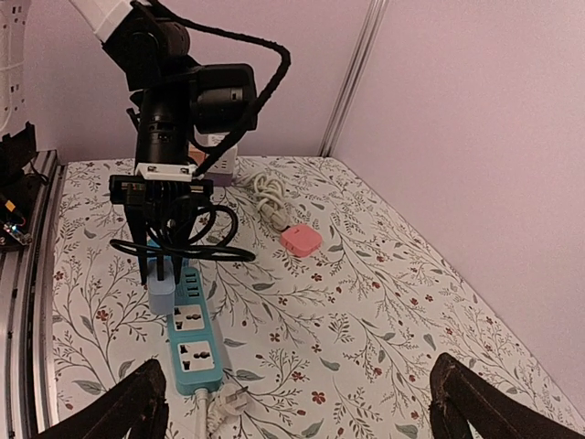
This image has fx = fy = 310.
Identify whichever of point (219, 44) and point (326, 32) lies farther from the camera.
point (326, 32)

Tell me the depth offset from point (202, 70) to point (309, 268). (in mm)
221

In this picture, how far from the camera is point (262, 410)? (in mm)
287

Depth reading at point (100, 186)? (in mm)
498

